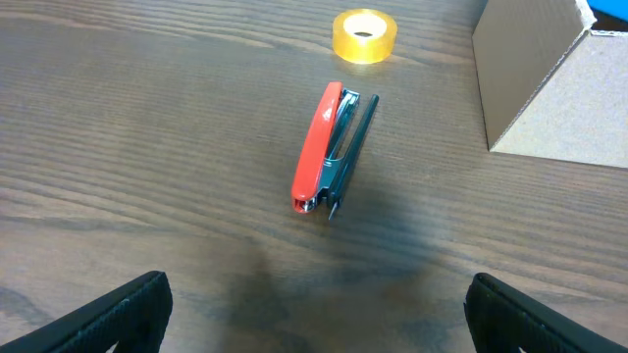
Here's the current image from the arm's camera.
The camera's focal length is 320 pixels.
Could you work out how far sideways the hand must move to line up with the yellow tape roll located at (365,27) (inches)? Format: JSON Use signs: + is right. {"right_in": 1.7}
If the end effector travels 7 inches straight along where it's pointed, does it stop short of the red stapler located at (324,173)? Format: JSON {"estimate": false}
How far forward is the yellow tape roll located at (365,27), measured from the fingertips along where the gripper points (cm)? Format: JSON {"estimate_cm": 24.3}
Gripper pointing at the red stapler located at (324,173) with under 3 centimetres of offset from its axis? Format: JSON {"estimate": true}
